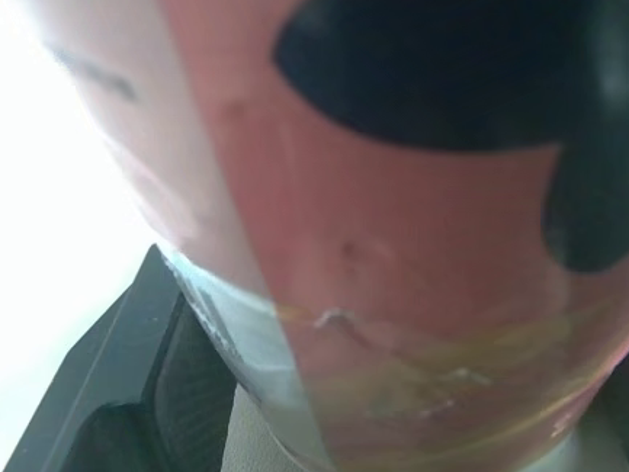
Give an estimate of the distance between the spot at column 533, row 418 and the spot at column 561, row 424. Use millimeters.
10

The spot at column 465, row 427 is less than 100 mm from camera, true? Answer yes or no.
yes

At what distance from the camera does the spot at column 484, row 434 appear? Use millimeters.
64

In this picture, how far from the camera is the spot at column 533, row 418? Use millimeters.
65

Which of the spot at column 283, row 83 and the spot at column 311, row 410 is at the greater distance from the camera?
spot at column 311, row 410

